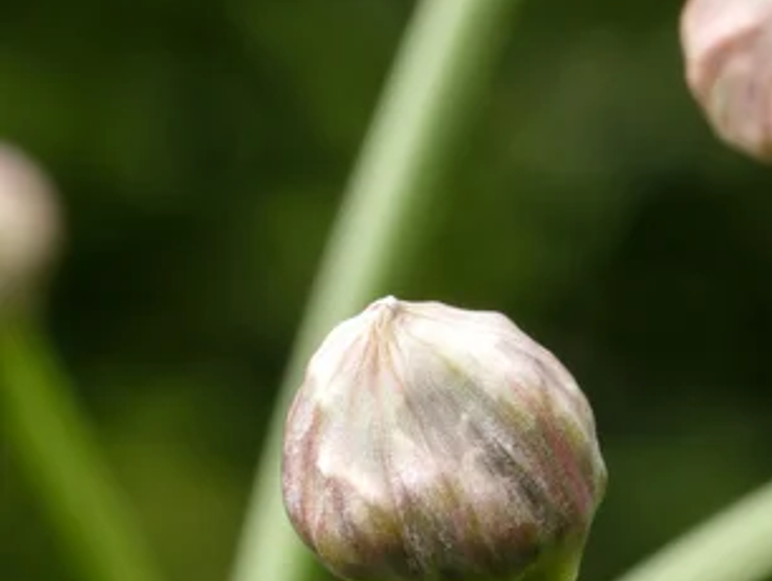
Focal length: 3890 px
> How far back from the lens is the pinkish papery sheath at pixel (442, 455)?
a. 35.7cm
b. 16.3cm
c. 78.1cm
b. 16.3cm
